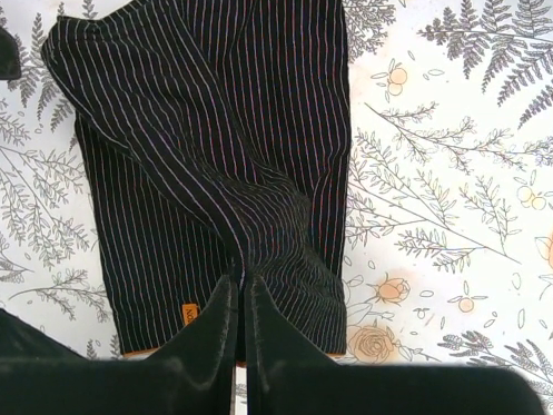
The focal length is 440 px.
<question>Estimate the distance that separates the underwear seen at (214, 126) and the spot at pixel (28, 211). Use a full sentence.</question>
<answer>distance from the underwear seen at (214, 126) to the spot at pixel (28, 211) is roughly 15.2cm</answer>
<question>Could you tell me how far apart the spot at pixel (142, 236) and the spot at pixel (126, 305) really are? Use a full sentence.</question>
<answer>In the real scene, the spot at pixel (142, 236) and the spot at pixel (126, 305) are separated by 4.9cm, point to point.</answer>
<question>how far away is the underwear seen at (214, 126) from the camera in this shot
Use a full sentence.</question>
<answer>The distance from the camera to the underwear seen at (214, 126) is 25.6cm.</answer>
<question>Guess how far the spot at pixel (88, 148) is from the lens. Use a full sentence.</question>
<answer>The z-distance from the camera to the spot at pixel (88, 148) is 28.3cm.</answer>
